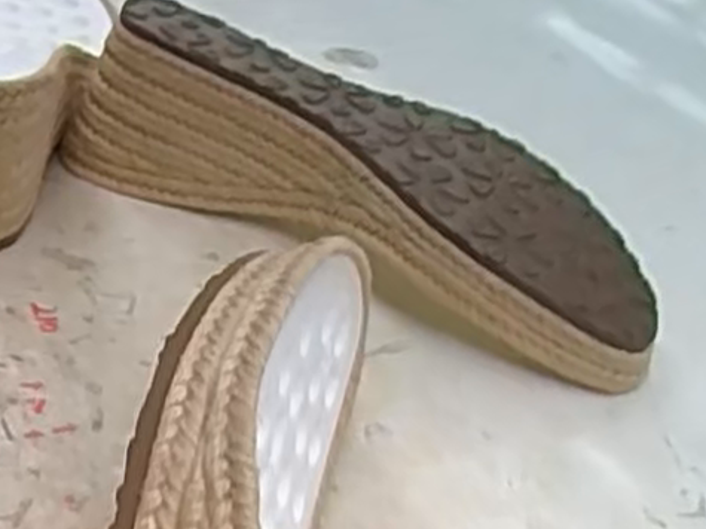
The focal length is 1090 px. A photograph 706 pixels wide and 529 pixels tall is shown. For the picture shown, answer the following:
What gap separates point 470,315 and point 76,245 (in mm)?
152

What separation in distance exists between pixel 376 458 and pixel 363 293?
0.052m

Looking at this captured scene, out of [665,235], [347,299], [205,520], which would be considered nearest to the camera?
[205,520]

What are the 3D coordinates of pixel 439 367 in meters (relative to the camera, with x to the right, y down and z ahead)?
(0.030, 0.036, 0.385)

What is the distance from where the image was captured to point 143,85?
1.429 ft

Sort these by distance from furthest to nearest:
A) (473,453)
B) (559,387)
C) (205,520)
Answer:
1. (559,387)
2. (473,453)
3. (205,520)

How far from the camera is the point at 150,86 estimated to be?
1.427ft

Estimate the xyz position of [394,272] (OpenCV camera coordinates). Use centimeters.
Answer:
(1.5, 0.3, 39.4)

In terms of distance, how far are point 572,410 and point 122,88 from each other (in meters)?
0.218

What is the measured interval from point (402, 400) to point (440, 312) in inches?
1.58

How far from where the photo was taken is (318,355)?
298mm

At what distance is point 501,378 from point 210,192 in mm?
142

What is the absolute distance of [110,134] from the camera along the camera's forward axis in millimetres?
450

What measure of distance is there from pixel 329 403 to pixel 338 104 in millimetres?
148

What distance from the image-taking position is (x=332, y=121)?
418 mm

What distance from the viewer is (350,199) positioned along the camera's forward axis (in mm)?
408

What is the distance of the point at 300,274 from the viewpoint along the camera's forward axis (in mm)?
261

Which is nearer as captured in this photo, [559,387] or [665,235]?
[559,387]

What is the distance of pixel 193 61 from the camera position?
1.397ft

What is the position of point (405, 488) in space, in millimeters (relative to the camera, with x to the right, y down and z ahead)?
(16, 68, 330)

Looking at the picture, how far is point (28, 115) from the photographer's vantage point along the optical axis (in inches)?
14.54

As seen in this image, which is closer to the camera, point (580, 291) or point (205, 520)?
point (205, 520)

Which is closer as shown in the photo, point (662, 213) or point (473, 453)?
point (473, 453)
